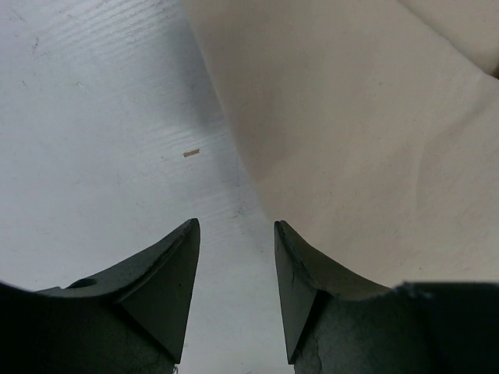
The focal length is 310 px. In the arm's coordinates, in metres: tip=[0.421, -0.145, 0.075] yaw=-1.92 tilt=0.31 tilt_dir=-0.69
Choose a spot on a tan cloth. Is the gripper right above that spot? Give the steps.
Tan cloth: pixel (362, 120)
Going straight down, the gripper lands at: (232, 167)
Error right in the image ≈ 0.079 m
Error up in the image ≈ 0.030 m
Image right, in the arm's axes = (cos(yaw), sin(yaw)) = (cos(-1.92), sin(-1.92)) = (-0.342, -0.940)
Image up, in the arm's axes = (-sin(yaw), cos(yaw)) = (0.940, -0.342)
Move = error right × image right + error up × image up = 0.079 × (-0.342, -0.940) + 0.030 × (0.940, -0.342) = (0.001, -0.085) m
Target = tip + move = (0.421, -0.145) + (0.001, -0.085) = (0.422, -0.230) m
Distance to move = √(0.001² + (-0.085)²) = 0.085 m
Lined up (within 0.02 m)? 0.085 ≥ 0.02, so no
